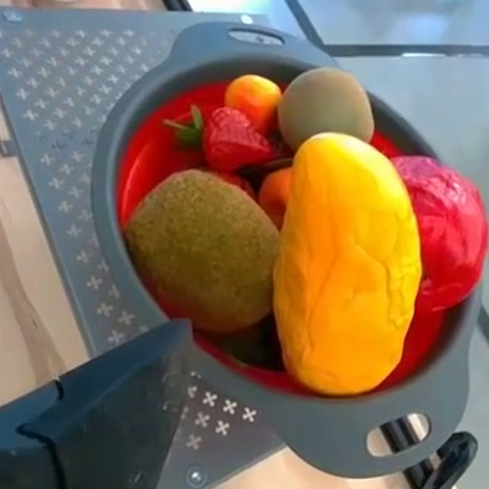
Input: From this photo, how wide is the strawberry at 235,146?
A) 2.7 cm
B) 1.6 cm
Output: A) 2.7 cm
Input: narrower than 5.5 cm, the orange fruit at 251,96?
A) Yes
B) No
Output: A) Yes
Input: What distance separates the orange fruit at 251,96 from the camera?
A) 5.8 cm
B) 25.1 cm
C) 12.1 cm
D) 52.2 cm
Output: B) 25.1 cm
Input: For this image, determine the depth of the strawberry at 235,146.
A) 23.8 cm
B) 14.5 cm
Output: A) 23.8 cm
